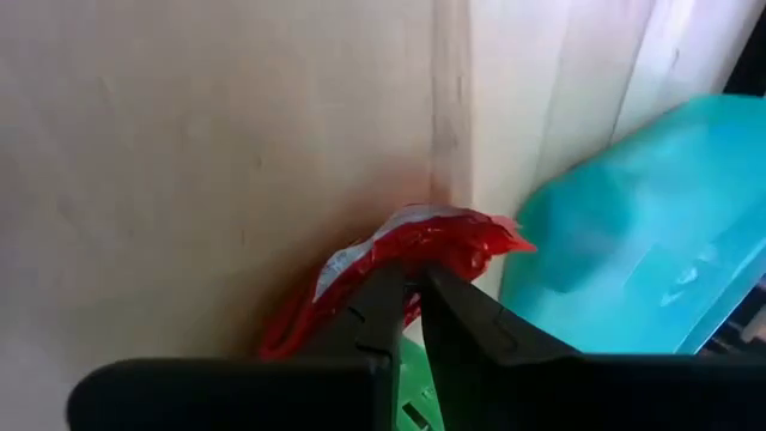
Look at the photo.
**Question:** If the image is split into two equal columns numbered 0 and 1 from the left, which holds the teal bin seen at column 634, row 228, column 1 or column 0?
**Answer:** column 1

**Question:** Suppose the teal bin seen at column 634, row 228 gets flicked horizontally so it crosses the whole picture before leaving. Does it go left or right?
**Answer:** left

